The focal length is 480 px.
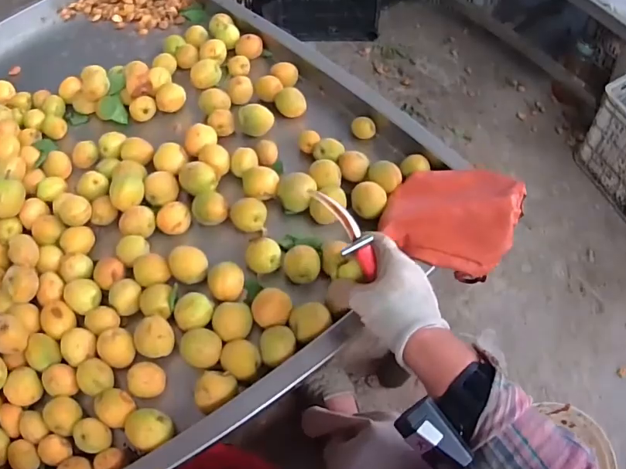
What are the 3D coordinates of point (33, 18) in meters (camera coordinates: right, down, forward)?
(-0.652, -0.531, 0.914)

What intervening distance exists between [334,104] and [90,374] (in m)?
0.552

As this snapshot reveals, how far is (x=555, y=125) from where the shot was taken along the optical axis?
1373mm

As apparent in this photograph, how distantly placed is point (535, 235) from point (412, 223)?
0.723 meters

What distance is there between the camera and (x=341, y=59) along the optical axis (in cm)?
145.0

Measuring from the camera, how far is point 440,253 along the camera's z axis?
551mm

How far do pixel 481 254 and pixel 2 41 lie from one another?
1.090 metres

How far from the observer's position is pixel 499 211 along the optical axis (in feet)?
1.751

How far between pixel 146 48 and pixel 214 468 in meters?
0.792

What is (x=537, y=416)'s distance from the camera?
34.3cm

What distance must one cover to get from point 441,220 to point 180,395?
36.2 cm

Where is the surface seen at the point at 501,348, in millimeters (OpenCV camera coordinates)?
(427, 248, 976)

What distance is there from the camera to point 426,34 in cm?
156.6

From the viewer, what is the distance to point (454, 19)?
161.7 cm

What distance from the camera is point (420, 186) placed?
613 millimetres

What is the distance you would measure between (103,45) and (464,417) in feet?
3.004

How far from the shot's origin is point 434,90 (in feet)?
4.668

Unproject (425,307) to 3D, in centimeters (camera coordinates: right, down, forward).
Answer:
(10.3, 6.5, 41.6)
